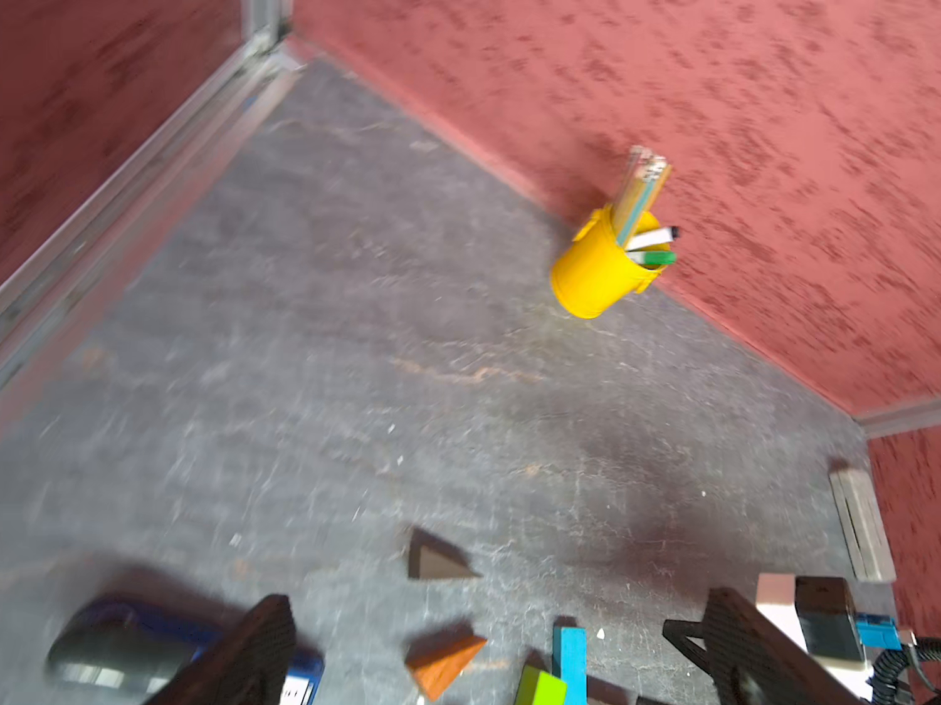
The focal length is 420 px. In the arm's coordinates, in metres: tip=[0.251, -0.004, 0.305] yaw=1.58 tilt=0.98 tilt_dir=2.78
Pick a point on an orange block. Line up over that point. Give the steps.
Orange block: at (435, 669)
Going straight down, the gripper lands at: (323, 585)
Gap right in the image ≈ 0.085 m
Gap up in the image ≈ -0.056 m
Image right, in the arm's axes = (cos(yaw), sin(yaw)) = (cos(1.58), sin(1.58)) = (-0.009, 1.000)
Image up, in the arm's axes = (-sin(yaw), cos(yaw)) = (-1.000, -0.009)
Move = gap right * image right + gap up * image up = 0.085 * (-0.009, 1.000) + (-0.056) * (-1.000, -0.009) = (0.055, 0.086) m
Target = tip + move = (0.251, -0.004) + (0.055, 0.086) = (0.306, 0.082) m
Distance to move = sqrt(0.055^2 + 0.086^2) = 0.102 m
Lined up before the move (within 0.02 m)? 0.102 >= 0.02, so no
